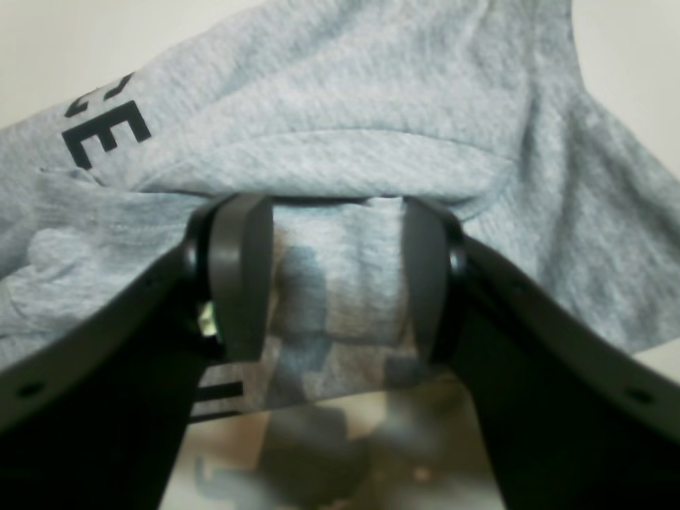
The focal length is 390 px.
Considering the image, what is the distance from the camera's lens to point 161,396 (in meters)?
0.076

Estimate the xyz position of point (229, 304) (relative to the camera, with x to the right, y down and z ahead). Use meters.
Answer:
(-0.025, 0.011, 0.086)

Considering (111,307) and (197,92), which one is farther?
(197,92)

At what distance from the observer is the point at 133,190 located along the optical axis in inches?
5.53

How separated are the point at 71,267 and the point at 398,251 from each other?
11.7cm

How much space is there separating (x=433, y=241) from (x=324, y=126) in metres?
0.056

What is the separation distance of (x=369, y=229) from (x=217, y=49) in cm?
9.7

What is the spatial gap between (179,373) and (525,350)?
0.069 meters

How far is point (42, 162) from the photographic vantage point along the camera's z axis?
0.159m

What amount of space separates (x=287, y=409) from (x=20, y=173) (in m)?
0.148

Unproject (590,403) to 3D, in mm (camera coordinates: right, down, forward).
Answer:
(35, 21, 54)

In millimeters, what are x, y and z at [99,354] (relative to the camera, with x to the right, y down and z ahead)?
(-38, 16, 61)

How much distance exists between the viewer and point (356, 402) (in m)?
0.156

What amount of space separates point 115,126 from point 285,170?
3.19 inches

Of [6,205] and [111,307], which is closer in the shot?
[111,307]

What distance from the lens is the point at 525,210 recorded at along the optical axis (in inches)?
5.38

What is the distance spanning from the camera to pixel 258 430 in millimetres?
161

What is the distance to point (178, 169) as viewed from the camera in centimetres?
13.3

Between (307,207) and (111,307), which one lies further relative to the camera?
(307,207)

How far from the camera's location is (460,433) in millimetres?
149

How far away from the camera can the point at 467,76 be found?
0.131 metres
